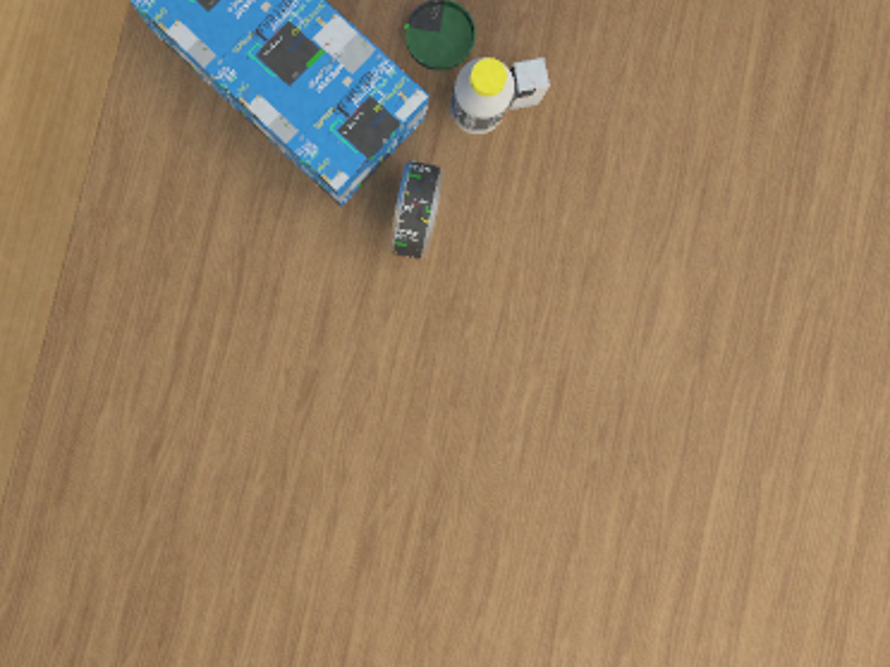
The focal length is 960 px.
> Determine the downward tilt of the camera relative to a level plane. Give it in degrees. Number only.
86
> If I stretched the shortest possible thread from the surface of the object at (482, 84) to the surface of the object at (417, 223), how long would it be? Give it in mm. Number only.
50
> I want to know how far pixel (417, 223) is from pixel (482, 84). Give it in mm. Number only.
128
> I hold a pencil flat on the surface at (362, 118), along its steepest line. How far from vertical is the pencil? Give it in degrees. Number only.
90
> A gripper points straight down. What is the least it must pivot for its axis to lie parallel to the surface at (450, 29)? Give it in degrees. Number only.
90
